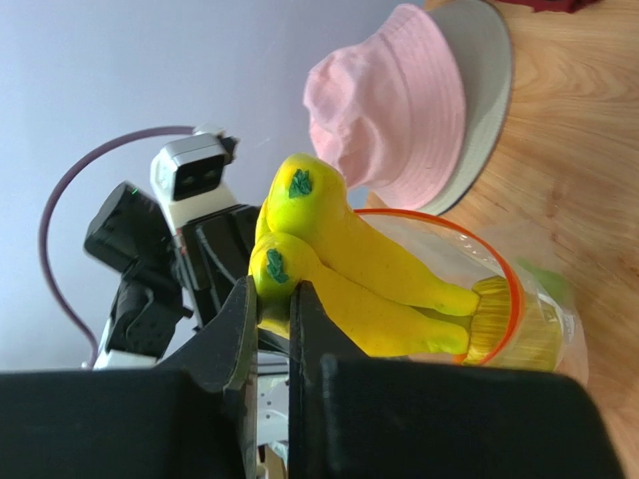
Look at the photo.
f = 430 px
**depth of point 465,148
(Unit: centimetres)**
48.8 cm

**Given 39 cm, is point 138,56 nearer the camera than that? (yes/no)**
No

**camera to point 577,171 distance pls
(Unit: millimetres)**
389 mm

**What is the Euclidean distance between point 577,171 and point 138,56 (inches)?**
21.4 in

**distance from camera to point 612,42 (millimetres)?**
364 mm

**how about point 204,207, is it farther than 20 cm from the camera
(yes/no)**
Yes

